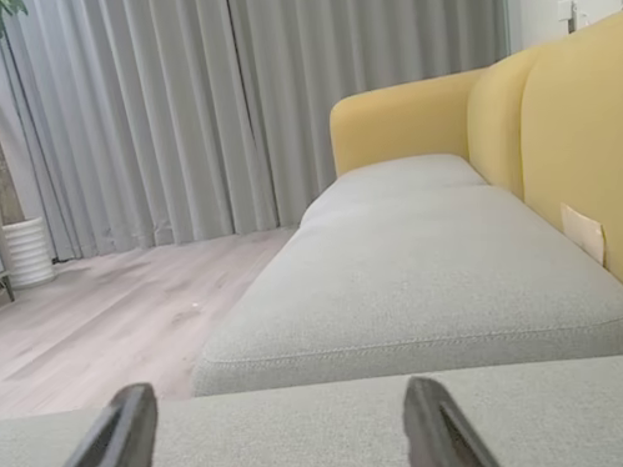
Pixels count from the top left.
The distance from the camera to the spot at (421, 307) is 0.74m.
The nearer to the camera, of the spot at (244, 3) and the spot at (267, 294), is the spot at (267, 294).
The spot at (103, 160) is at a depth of 4.12m.
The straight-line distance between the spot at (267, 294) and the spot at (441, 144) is 2.15m.
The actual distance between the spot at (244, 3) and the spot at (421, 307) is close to 3.42m.
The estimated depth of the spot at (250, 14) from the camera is 3.83m.
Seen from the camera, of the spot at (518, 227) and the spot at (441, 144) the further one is the spot at (441, 144).
